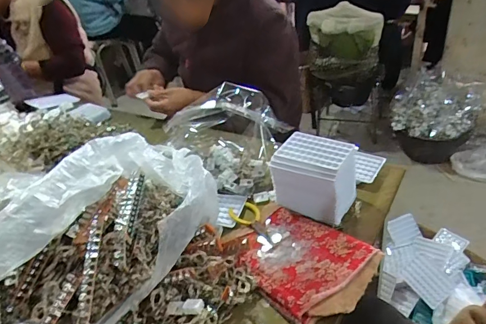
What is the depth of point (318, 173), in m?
0.648
